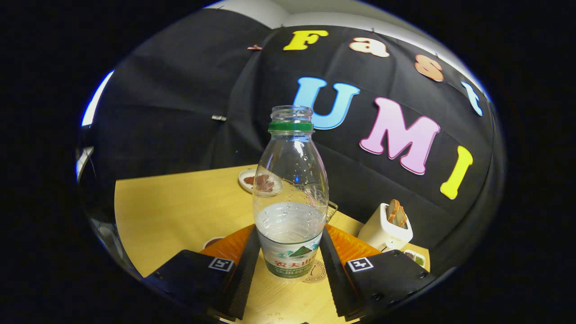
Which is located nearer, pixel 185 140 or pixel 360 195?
pixel 360 195

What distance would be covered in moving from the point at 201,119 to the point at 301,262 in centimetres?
104.7

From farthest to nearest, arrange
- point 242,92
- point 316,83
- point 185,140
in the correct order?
point 242,92
point 185,140
point 316,83

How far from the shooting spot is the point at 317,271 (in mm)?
246

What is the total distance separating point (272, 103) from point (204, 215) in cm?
76.2

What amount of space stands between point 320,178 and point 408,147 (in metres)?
0.624

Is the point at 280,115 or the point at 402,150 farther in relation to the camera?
the point at 402,150

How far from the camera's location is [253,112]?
2.940 ft

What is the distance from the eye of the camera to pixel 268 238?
10.0 cm

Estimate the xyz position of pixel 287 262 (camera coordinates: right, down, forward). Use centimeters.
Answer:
(-0.4, 9.4, 10.4)

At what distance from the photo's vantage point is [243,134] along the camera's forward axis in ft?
3.080

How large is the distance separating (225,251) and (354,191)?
0.641 meters

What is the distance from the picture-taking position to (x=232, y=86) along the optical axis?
2.805 ft

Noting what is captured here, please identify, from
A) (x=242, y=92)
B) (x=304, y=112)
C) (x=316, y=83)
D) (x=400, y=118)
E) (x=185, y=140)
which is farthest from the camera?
(x=242, y=92)

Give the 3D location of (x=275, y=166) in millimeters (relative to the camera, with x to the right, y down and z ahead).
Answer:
(-11, -1, 93)

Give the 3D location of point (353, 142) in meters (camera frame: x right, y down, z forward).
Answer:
(0.269, -0.127, 0.607)

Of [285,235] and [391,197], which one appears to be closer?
[285,235]

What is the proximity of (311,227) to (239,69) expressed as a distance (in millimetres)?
1203

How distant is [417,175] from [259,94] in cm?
103.7

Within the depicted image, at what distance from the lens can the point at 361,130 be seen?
0.581m

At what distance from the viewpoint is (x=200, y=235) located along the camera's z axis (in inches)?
11.07

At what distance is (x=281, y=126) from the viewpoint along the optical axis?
0.091 metres

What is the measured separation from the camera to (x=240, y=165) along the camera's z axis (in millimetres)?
1021
